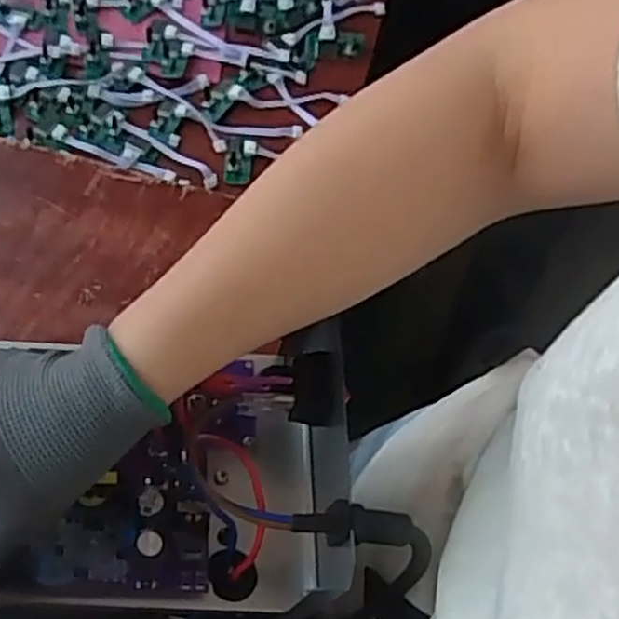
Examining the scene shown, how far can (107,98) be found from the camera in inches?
30.61

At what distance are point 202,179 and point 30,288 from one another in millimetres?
248

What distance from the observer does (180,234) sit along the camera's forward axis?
0.607 meters

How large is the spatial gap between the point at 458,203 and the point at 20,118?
1.885ft

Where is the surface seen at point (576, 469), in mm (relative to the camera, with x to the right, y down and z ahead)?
(81, 53, 239)

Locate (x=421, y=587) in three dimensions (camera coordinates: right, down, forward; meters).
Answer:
(0.055, 0.140, 0.356)

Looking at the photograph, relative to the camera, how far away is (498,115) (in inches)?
12.12

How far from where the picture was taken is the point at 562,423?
0.248 meters

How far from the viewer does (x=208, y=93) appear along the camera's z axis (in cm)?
81.1

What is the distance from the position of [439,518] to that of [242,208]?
0.191m

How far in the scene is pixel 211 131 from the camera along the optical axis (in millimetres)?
789

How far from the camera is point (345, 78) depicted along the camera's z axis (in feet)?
2.871

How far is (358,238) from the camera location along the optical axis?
314mm

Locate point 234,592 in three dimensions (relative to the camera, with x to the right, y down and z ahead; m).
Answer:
(-0.037, 0.141, 0.338)

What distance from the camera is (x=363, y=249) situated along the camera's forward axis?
31.8 cm
